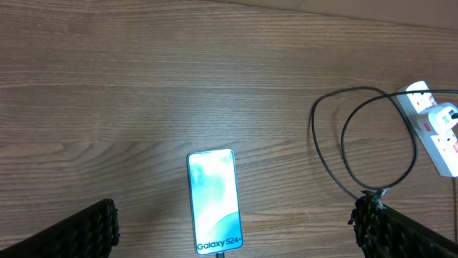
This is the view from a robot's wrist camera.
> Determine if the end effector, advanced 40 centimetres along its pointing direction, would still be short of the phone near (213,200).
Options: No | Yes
No
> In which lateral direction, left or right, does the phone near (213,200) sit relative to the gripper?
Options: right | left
left
